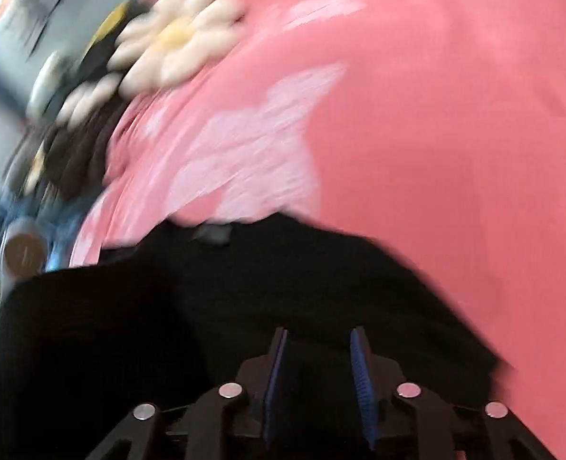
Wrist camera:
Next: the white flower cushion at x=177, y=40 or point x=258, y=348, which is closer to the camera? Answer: point x=258, y=348
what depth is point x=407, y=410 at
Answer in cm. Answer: 6.6
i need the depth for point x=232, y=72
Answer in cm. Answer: 56.8
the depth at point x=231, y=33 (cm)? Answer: 79.9
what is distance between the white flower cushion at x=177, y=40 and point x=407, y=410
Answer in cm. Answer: 113.1
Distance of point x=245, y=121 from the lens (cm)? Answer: 36.0
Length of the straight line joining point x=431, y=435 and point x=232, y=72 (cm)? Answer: 66.7
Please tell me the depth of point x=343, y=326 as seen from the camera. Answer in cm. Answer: 16.2
